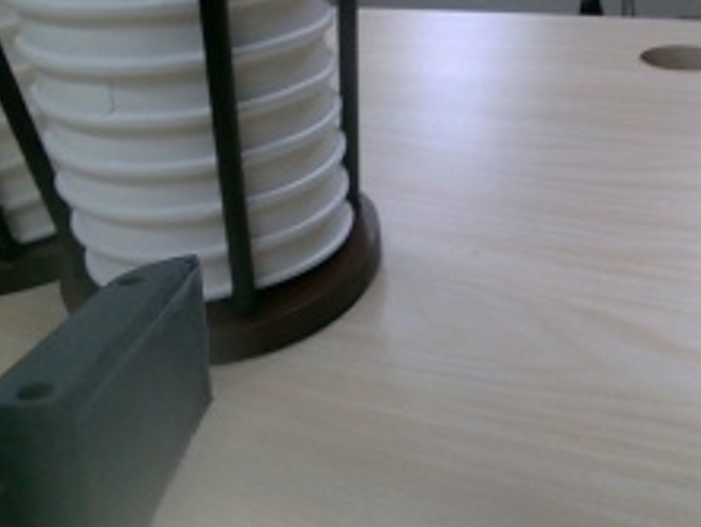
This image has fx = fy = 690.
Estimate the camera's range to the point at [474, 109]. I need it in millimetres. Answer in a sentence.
From the viewpoint of this photo, the point at [474, 109] is 349 millimeters away.

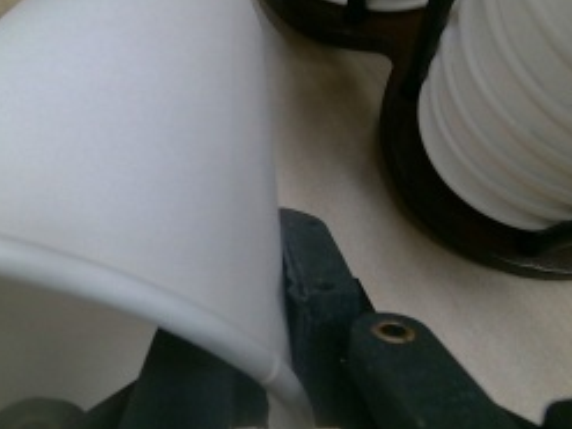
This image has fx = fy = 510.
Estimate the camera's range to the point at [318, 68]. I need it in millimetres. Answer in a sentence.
From the viewpoint of this photo, the point at [318, 68] is 203 millimeters away.

